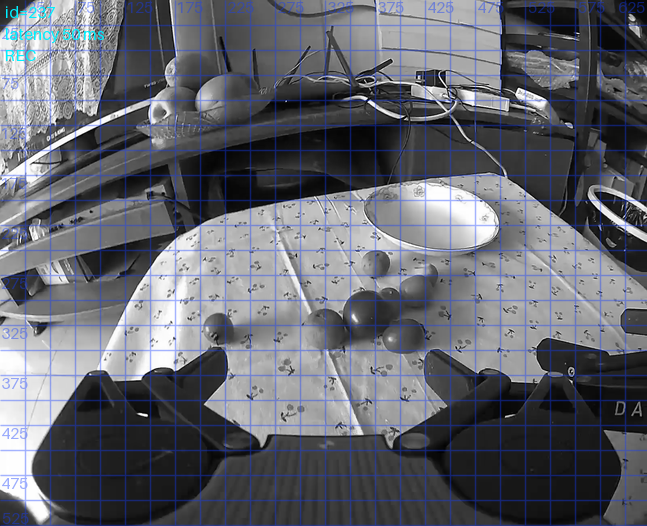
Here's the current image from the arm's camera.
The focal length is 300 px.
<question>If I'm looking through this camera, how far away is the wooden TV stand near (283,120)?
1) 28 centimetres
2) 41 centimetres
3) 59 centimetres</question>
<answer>2</answer>
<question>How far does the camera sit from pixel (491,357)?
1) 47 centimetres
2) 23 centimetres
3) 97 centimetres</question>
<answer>2</answer>
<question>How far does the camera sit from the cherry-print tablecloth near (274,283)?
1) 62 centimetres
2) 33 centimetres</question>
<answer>2</answer>
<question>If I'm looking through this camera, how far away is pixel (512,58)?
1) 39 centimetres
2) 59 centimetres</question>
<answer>2</answer>
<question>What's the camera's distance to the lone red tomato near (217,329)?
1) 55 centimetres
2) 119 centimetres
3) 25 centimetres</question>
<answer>3</answer>
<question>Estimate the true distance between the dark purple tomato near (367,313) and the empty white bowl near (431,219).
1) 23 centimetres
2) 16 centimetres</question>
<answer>1</answer>
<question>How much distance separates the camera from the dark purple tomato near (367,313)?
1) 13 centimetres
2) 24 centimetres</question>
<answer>2</answer>
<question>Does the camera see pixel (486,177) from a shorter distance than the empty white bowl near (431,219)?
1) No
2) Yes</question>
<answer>1</answer>
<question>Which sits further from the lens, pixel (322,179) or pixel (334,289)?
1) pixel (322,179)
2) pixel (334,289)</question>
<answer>1</answer>
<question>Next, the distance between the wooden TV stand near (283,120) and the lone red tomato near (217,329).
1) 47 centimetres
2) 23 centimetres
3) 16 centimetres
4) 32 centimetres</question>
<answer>4</answer>
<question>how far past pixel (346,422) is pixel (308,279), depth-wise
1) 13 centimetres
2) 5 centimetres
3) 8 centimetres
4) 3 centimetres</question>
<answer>1</answer>
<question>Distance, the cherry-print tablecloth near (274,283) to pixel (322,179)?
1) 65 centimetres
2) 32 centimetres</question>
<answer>2</answer>
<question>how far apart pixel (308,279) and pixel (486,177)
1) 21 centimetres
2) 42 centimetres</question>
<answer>2</answer>
